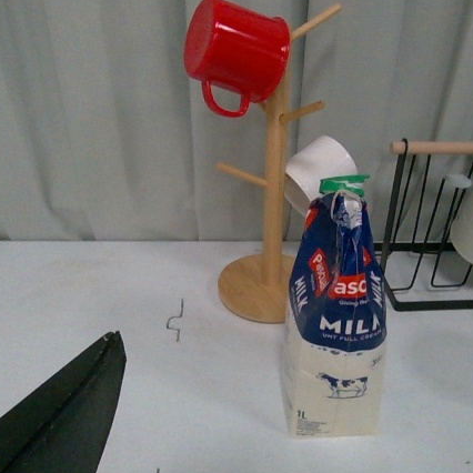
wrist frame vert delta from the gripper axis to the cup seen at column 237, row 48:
Up by 27 millimetres.
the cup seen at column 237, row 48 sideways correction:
Left by 25 millimetres.
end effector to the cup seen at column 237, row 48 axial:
310 millimetres.
